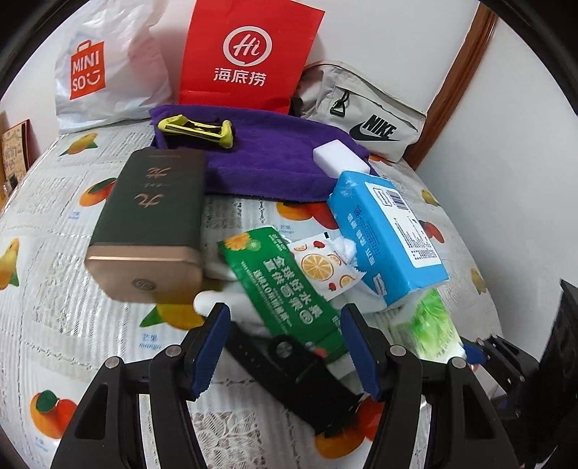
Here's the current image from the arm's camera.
(1) How far is the spot at pixel x=128, y=153 from where the picture was taken in centimetres? Use a full sentence.
Solution: The spot at pixel x=128, y=153 appears at a camera distance of 23.4 cm.
(2) Is the spot at pixel x=269, y=112 further away from the camera than the spot at pixel x=359, y=275?
Solution: yes
(3) Hey, which is nearer the camera, the spot at pixel x=428, y=223 or the spot at pixel x=128, y=156? Use a full sentence.
Solution: Between the spot at pixel x=428, y=223 and the spot at pixel x=128, y=156, the lens is nearest to the spot at pixel x=128, y=156.
